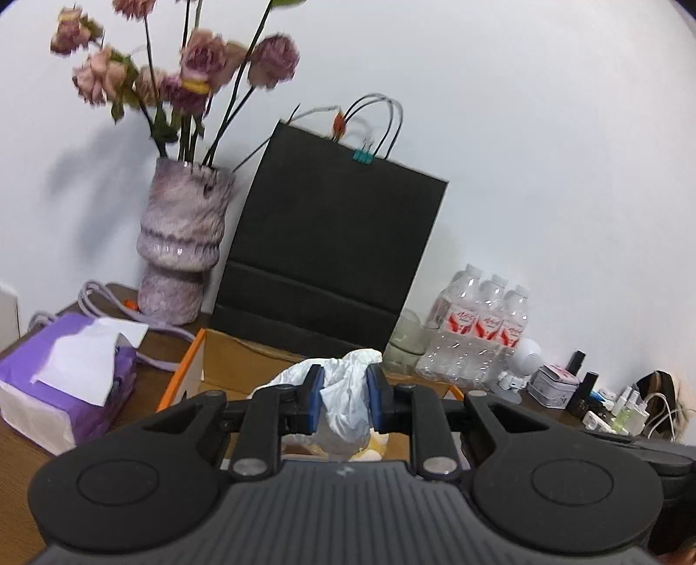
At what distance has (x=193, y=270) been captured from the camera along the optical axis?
16.53 inches

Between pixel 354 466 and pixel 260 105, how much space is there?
0.548 m

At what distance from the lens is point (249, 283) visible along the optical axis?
42.7 cm

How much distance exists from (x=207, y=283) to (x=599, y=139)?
0.899 meters

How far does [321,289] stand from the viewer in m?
0.445

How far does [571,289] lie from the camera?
0.624 metres

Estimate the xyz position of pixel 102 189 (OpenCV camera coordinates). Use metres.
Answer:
(-0.462, -0.196, 0.465)

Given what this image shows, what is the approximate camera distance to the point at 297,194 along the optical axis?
412 millimetres

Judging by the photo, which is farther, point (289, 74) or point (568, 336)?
point (568, 336)

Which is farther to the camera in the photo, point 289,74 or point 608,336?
point 608,336

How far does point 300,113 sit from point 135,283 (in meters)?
0.427

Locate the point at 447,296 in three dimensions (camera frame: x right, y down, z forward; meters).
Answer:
(0.183, 0.007, 0.566)

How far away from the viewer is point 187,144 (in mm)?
356

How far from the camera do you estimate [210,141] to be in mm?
469

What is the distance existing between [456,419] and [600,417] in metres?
0.828

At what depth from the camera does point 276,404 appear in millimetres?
88

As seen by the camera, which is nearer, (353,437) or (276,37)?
(353,437)

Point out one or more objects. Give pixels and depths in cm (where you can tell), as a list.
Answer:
- crumpled white tissue (348, 409): 12.6 cm
- orange-rimmed cardboard box (192, 365): 28.4 cm
- purple tissue pack (65, 383)
- black paper bag (331, 261): 43.8 cm
